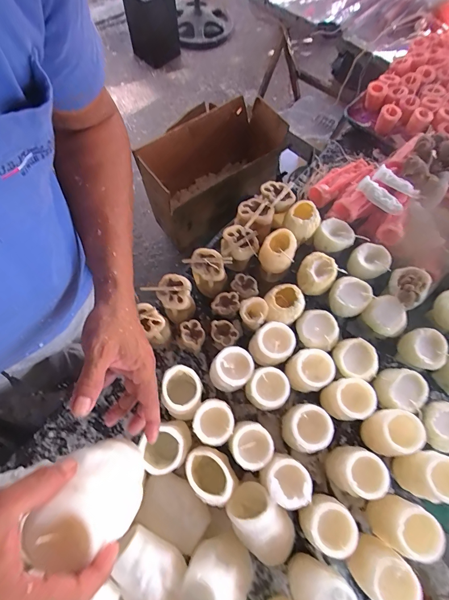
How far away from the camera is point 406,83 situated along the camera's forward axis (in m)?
0.79

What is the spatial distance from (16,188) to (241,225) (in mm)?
432

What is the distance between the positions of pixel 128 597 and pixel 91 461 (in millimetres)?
275

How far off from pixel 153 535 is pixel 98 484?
24.4 centimetres

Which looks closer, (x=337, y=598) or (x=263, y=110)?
(x=337, y=598)

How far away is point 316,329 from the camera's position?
0.55m

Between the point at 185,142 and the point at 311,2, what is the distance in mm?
575

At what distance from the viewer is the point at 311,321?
0.56m

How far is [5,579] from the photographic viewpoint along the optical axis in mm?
197

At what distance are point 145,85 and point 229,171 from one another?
1060 millimetres

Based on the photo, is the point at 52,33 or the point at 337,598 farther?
the point at 337,598

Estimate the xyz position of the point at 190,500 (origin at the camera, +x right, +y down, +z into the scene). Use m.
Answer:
(-0.053, 0.306, 0.481)

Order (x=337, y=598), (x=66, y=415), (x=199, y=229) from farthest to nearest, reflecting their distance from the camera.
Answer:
1. (x=199, y=229)
2. (x=66, y=415)
3. (x=337, y=598)

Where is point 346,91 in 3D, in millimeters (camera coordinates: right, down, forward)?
(501, -850, 1288)

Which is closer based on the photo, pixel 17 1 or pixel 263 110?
pixel 17 1

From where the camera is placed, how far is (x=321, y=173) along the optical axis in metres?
0.74

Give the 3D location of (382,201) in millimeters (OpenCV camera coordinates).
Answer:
(314, -195, 625)

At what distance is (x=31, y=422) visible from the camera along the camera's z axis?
1.16 m

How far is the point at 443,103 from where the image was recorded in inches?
32.86

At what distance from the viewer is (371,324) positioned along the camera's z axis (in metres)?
0.57

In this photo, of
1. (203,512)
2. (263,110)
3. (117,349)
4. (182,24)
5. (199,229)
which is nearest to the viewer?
(117,349)

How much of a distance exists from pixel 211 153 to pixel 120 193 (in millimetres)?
665

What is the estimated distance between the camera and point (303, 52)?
5.497 feet
